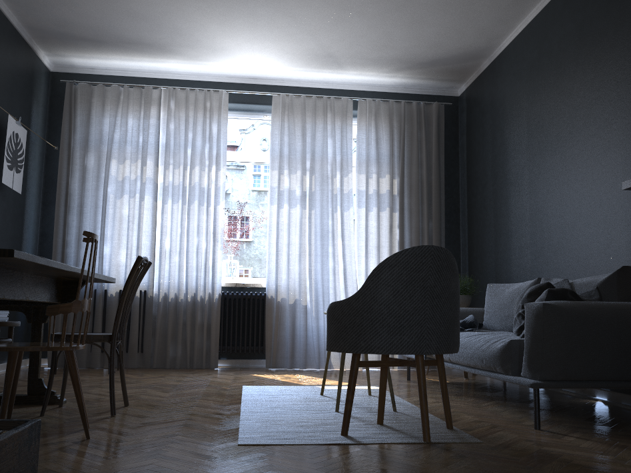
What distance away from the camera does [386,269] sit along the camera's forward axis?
8.06 feet

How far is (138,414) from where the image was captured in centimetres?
299

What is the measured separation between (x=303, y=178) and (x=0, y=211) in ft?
8.94

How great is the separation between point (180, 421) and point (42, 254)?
144 inches

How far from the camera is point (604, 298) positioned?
3146 mm

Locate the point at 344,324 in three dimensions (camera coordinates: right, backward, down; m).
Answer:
(0.12, -2.53, 0.38)

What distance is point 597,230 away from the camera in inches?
150

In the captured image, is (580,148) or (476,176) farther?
(476,176)

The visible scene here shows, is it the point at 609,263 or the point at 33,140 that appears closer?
the point at 609,263

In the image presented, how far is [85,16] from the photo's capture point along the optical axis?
5044 mm

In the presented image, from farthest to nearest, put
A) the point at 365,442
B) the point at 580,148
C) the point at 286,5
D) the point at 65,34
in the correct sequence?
1. the point at 65,34
2. the point at 286,5
3. the point at 580,148
4. the point at 365,442

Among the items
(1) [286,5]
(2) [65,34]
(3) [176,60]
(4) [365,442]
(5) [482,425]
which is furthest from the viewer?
(3) [176,60]

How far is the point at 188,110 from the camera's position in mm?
5967

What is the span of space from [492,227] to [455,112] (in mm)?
1631

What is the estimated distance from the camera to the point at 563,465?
2050 millimetres

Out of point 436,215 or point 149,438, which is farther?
point 436,215

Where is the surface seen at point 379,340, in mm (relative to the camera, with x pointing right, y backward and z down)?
(266, -2444, 430)

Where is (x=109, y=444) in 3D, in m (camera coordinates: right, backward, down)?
(-0.80, -2.30, 0.81)

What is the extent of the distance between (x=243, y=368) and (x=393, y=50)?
3369 mm

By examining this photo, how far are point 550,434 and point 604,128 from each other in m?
2.12

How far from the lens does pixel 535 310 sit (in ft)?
9.09

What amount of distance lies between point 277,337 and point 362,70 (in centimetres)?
281

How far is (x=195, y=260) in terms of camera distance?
19.0 feet
